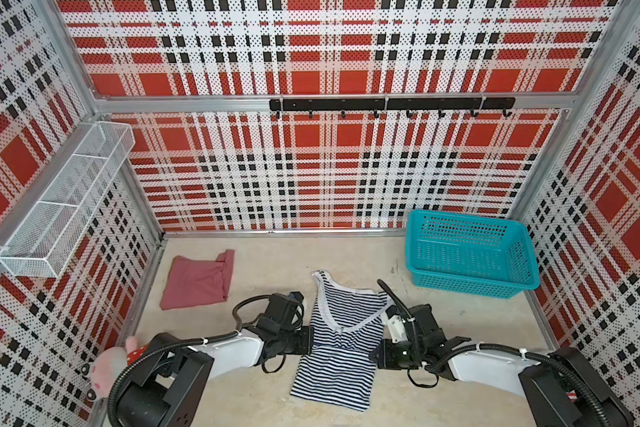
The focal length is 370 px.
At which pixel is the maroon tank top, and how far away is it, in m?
(189, 282), 1.090 m
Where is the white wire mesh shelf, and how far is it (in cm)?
(39, 247), 69.3 cm
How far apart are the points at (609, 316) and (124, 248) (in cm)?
127.6
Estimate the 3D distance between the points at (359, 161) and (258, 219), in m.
0.399
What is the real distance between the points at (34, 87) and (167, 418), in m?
0.729
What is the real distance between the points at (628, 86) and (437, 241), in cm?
58.2
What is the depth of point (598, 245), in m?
0.873
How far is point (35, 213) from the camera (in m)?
0.695
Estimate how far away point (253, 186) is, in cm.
115.6
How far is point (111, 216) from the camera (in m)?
1.023
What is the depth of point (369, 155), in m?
1.068
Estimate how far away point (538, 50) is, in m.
0.838
